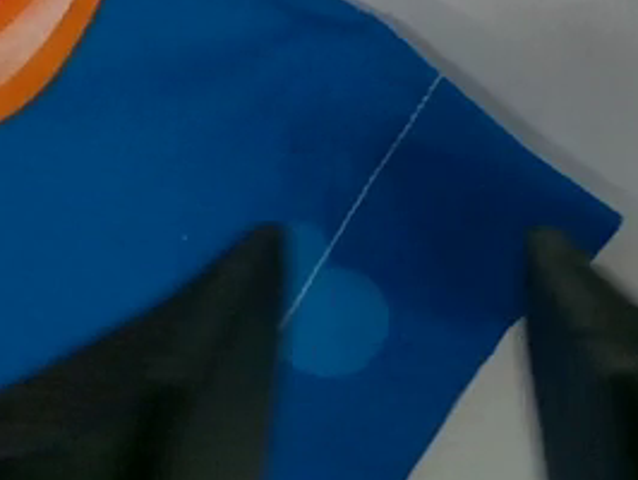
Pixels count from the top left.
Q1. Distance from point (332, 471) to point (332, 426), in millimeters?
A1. 11 millimeters.

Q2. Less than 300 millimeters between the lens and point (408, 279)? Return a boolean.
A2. True

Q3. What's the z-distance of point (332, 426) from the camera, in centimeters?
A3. 21.2 centimeters.

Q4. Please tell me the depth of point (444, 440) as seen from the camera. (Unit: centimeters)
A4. 21.4 centimeters.

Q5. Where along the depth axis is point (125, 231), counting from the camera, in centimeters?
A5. 19.9 centimeters.

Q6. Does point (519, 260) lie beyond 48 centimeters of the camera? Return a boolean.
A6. False

